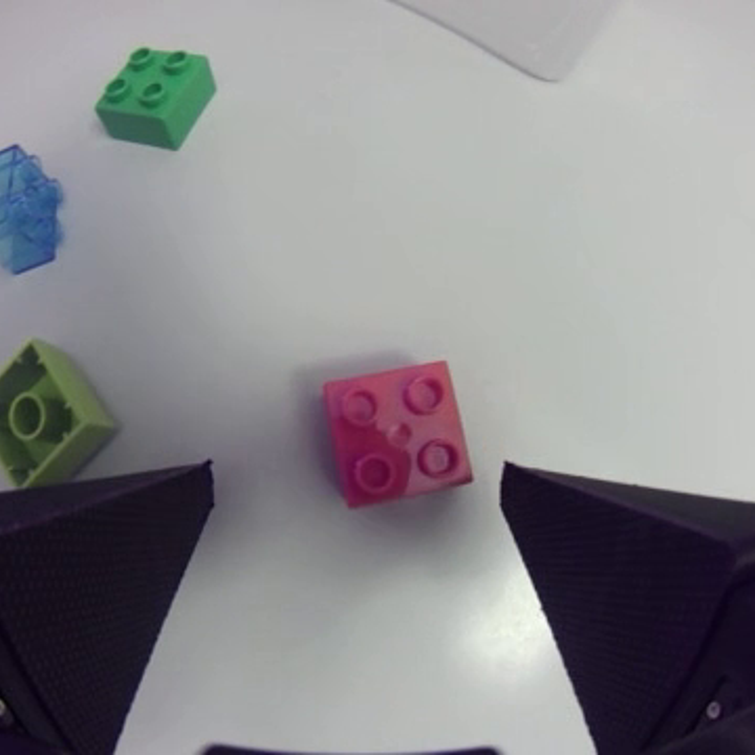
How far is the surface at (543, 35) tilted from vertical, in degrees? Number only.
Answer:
89
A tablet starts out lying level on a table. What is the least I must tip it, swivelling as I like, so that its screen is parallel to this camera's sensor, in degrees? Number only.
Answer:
11
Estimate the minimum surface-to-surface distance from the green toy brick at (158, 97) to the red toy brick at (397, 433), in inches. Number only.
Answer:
3.8
